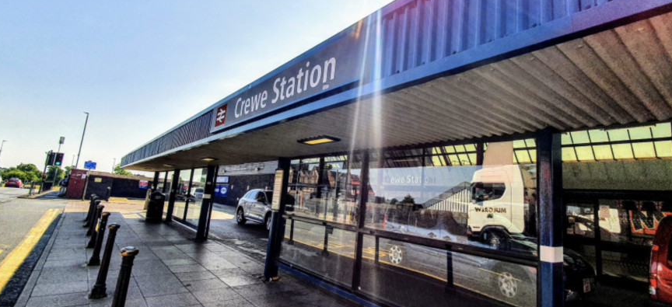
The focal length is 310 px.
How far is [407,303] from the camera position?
5.05 metres

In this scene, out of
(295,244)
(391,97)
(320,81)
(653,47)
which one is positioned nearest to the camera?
(653,47)

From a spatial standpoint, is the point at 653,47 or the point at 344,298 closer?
the point at 653,47

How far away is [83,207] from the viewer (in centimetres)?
1770

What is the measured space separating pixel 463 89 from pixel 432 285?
16.5 ft

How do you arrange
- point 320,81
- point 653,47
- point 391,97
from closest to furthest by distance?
point 653,47 < point 391,97 < point 320,81

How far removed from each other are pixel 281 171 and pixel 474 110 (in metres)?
4.54

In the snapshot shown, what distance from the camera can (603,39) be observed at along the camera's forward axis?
59.3 inches

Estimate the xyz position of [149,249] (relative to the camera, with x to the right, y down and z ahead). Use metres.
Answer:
(-4.76, 2.44, 8.06)

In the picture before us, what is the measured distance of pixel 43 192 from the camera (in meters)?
29.8

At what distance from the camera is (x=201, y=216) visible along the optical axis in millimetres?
9949

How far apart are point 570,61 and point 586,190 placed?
30.1 ft

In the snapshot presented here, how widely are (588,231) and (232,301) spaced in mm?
9532

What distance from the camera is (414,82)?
2.23 m

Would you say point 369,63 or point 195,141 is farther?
point 195,141

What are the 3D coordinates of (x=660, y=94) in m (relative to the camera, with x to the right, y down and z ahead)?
(2.31, -0.42, 2.14)

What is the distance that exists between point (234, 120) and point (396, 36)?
3324 millimetres

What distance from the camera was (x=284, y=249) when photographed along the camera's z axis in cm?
846

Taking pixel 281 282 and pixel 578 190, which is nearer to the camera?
pixel 281 282

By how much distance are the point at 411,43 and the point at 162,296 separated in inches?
197

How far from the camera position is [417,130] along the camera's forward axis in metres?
3.68

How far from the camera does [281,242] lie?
6.58 m

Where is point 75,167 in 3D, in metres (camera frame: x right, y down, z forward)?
(-22.36, 1.18, 27.11)
